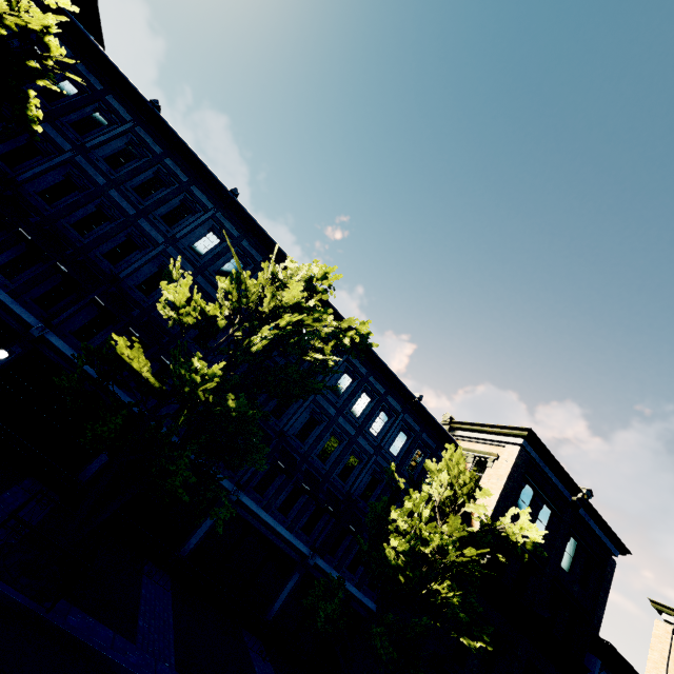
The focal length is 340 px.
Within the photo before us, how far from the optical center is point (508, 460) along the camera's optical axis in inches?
701

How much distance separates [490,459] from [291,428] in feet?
36.9

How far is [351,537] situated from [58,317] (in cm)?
1669

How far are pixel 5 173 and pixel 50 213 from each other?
6.50 ft

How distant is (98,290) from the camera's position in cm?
1389

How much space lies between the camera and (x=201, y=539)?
14.2 m

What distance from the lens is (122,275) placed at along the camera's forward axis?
47.1 ft

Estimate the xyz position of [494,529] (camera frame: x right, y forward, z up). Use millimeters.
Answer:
(5519, 11812, -6737)

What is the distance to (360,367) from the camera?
19.1 meters

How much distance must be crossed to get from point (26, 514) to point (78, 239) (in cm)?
1026

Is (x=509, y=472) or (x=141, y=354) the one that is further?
(x=509, y=472)

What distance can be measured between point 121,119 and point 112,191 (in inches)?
140

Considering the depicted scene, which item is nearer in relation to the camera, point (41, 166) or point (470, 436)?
point (41, 166)

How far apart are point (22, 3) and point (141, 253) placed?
823 centimetres

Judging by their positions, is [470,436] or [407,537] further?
[470,436]

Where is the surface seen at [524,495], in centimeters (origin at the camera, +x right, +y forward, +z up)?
(1007, 1805, -849)

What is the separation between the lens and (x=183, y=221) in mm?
15992

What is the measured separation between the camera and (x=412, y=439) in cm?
2016

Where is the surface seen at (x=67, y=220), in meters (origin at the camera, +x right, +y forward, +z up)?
(-11.11, 13.91, 4.80)

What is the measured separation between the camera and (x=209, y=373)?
8.01 meters

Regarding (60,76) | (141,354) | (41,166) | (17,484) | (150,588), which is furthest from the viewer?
(60,76)

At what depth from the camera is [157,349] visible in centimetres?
1454

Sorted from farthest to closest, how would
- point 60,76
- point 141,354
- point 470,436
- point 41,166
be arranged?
point 470,436 > point 60,76 > point 41,166 > point 141,354
